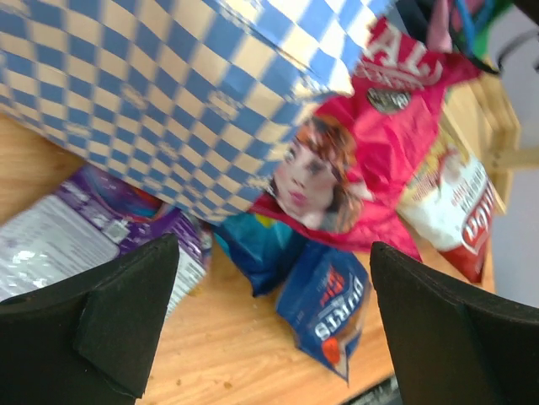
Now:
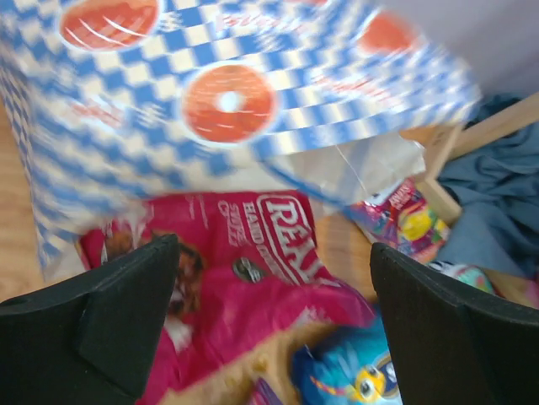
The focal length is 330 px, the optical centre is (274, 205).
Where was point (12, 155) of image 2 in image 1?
out of view
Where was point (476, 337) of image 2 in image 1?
on the gripper
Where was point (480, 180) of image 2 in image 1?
out of view
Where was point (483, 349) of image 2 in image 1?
on the gripper
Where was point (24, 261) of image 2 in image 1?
out of view
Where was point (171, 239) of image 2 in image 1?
on the gripper
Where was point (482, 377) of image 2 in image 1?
on the gripper
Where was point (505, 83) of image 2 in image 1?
out of view
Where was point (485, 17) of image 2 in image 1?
out of view
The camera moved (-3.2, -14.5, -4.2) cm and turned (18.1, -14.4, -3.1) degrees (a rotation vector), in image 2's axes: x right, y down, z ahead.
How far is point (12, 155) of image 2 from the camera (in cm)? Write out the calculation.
In image 1: out of view, so can't triangulate
Depth by eye ~ 29.6 cm
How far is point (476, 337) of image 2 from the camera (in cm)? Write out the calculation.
In image 1: it moves with the camera, so can't triangulate
Depth by eye ~ 7.0 cm
